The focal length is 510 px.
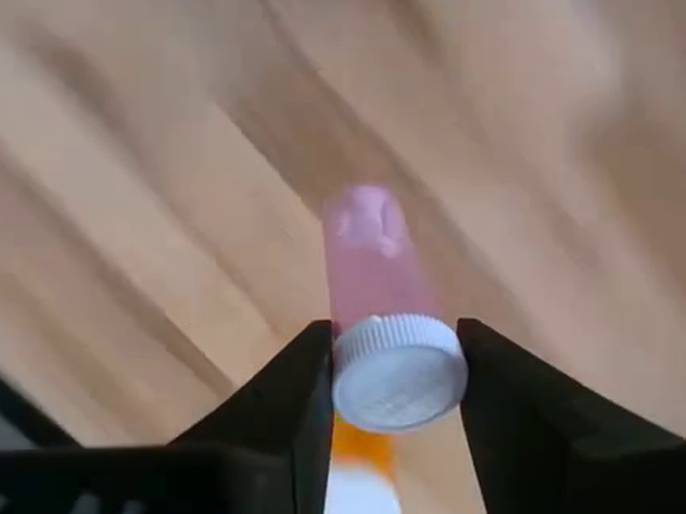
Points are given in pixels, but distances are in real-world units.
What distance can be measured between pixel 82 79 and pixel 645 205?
0.266 meters

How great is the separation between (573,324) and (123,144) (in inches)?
9.21

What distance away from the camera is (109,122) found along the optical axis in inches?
9.63

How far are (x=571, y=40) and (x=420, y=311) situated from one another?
16.6 centimetres

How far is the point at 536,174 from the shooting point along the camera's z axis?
0.738 ft

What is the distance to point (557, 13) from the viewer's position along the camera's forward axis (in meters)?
0.205

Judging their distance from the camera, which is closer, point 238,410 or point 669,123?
point 238,410

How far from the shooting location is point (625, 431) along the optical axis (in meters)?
0.061

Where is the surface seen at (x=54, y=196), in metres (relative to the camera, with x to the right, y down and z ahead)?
(-0.147, -0.031, 0.259)

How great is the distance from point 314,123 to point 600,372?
0.184 m

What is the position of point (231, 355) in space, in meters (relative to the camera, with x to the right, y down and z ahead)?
(-0.059, 0.052, 0.272)

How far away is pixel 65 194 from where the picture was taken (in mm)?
259

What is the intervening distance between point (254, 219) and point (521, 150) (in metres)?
0.128

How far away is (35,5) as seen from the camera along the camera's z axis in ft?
0.770

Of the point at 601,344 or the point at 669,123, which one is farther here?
the point at 601,344

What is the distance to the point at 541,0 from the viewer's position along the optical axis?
0.672 feet

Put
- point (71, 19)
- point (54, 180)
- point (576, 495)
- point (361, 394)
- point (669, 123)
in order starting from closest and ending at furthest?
point (576, 495) < point (361, 394) < point (669, 123) < point (71, 19) < point (54, 180)

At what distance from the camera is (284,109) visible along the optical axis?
0.761 ft

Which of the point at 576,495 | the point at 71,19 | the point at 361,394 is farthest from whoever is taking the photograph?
the point at 71,19

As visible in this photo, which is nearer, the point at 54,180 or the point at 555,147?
the point at 555,147

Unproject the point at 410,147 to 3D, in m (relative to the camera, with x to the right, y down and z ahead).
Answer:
(0.031, -0.050, 0.229)

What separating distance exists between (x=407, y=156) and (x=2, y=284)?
9.02 inches

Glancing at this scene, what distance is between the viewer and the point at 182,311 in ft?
0.880
